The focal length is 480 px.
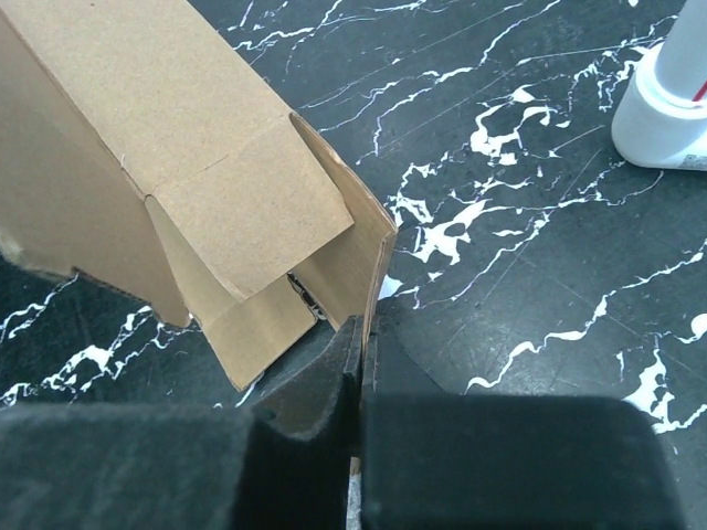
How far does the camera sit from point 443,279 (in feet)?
0.675

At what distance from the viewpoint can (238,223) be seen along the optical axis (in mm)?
133

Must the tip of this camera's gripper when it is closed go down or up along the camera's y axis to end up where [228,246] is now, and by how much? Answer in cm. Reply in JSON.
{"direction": "up", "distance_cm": 2.4}

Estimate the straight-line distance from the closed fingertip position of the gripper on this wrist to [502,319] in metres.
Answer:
0.074

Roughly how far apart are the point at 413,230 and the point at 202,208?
109 millimetres

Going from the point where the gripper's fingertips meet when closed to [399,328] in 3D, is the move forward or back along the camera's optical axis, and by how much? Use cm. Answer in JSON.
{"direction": "forward", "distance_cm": 5.5}

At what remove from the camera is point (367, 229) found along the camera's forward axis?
14.1 cm

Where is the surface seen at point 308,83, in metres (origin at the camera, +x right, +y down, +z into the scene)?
(-0.023, -0.094, 0.251)

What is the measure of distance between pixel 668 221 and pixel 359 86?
15.7cm

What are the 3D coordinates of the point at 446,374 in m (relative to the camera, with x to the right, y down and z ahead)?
(0.039, 0.045, 0.194)

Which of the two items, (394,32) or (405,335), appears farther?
(394,32)

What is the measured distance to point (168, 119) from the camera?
0.448ft

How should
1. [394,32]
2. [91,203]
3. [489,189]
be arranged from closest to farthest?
[91,203], [489,189], [394,32]

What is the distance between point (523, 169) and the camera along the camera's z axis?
212 mm

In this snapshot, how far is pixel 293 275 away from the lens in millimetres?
210

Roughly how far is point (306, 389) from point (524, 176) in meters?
0.162

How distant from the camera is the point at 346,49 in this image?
0.252 meters

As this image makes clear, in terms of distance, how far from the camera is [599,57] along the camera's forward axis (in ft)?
0.717

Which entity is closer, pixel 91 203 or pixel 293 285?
pixel 91 203

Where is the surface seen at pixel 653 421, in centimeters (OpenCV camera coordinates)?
(11.4, 5.9, 17.1)

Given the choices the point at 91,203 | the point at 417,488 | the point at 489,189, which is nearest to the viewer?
the point at 417,488

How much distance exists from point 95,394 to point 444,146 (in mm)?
199

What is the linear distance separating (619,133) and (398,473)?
19.9 centimetres

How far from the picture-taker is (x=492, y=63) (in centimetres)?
23.0

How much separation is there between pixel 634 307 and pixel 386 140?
0.133 metres

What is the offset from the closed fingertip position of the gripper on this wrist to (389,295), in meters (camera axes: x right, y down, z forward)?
(0.012, -0.006, 0.060)

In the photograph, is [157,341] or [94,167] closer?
[94,167]
